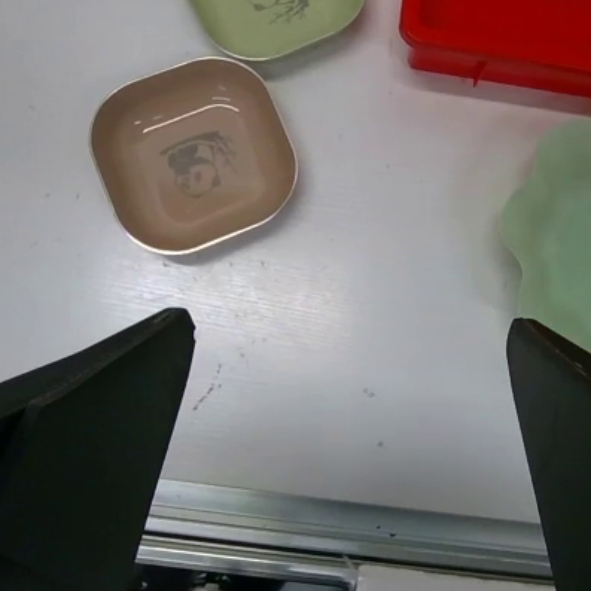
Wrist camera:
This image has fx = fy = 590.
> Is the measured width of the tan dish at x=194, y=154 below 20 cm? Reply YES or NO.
YES.
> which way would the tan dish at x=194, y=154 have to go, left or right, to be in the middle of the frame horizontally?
Right.
